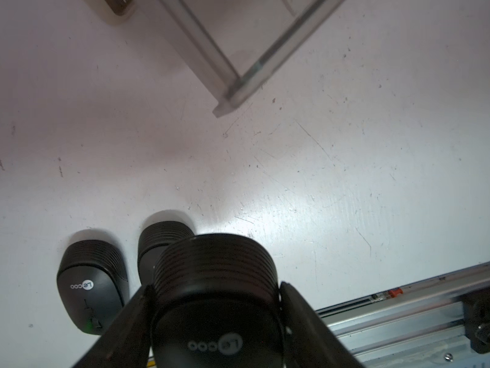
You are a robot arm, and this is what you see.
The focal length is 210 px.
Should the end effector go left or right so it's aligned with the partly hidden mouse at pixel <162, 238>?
left
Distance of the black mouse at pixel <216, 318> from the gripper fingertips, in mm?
around 16 mm
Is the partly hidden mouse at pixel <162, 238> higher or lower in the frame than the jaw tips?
higher
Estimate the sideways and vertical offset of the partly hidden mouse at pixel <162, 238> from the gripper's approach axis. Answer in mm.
left 48 mm and down 42 mm
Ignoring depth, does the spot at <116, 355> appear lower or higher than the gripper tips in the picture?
lower
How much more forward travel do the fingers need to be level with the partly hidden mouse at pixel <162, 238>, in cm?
around 8.4 cm
